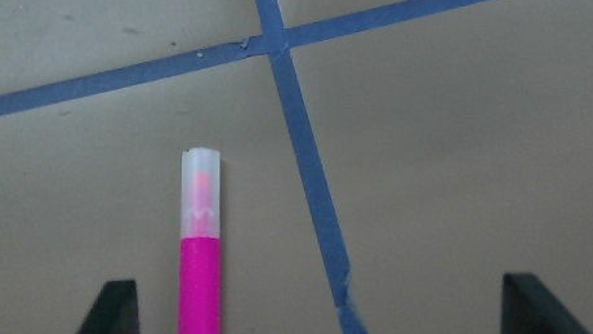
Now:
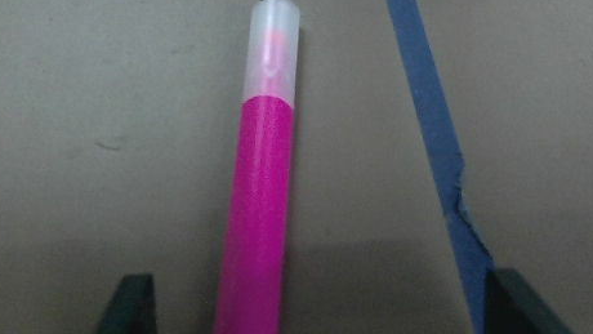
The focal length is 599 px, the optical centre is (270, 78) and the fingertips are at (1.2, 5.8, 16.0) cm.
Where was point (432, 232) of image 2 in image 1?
[328, 324]
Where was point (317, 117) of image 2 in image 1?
[239, 239]
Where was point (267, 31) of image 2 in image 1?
[194, 178]
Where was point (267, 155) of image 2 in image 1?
[201, 286]
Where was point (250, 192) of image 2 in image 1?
[191, 318]
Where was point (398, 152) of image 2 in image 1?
[301, 262]
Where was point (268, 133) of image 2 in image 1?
[201, 267]
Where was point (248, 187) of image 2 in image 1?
[189, 314]
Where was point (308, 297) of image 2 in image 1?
out of view
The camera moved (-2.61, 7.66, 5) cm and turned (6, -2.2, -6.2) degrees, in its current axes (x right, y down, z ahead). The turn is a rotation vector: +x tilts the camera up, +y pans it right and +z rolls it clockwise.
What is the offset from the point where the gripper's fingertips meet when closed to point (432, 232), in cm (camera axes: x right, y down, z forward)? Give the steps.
In image 1: (328, 324)
Lens distortion: small
Without the rotation = (328, 324) rotated by (-6, 2.2, 6.2) degrees = (323, 408)
Disparity in y = 408 − 232 = 176 px
Pixels from centre = 408 − 78 = 330 px
Depth = (focal length × move down − pixels from centre × move ahead) ÷ disparity = (599 × 7.66 − 330 × 5) ÷ 176 = (4588.34 − 1650) ÷ 176 = 2938.34 ÷ 176 = 16.7 cm
Right of the camera = (x − centre x) × depth ÷ focal length = (432 − 270) × 16.7 ÷ 599 = 4.5 cm
Down from the camera = (y − centre y) × depth ÷ focal length = (232 − 78) × 16.7 ÷ 599 = 4.3 cm
Offset = (right, down, depth) − fingertips = (4.5, 4.3, 16.7) − (1.2, 5.8, 16.0) = (3.3, -1.5, 0.7) cm
Between the fingers? maybe
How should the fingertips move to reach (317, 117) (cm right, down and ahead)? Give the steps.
In image 1: (239, 239)
Lens distortion: small
Without the rotation = (239, 239) rotated by (-6, 2.2, 6.2) degrees = (240, 305)
Disparity in y = 305 − 117 = 188 px
Pixels from centre = 305 − 78 = 227 px
Depth = (focal length × move down − pixels from centre × move ahead) ÷ disparity = (599 × 7.66 − 227 × 5) ÷ 188 = (4588.34 − 1135) ÷ 188 = 3453.34 ÷ 188 = 18.4 cm
Right of the camera = (x − centre x) × depth ÷ focal length = (317 − 270) × 18.4 ÷ 599 = 1.4 cm
Down from the camera = (y − centre y) × depth ÷ focal length = (117 − 78) × 18.4 ÷ 599 = 1.2 cm
Offset = (right, down, depth) − fingertips = (1.4, 1.2, 18.4) − (1.2, 5.8, 16.0) = (0.2, -4.6, 2.4) cm
Between the fingers? no
